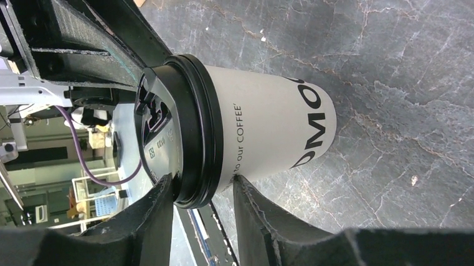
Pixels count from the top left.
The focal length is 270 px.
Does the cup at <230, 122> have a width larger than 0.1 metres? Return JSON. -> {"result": false}
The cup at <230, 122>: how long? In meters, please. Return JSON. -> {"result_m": 0.121}
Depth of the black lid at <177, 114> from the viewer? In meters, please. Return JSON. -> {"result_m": 0.125}
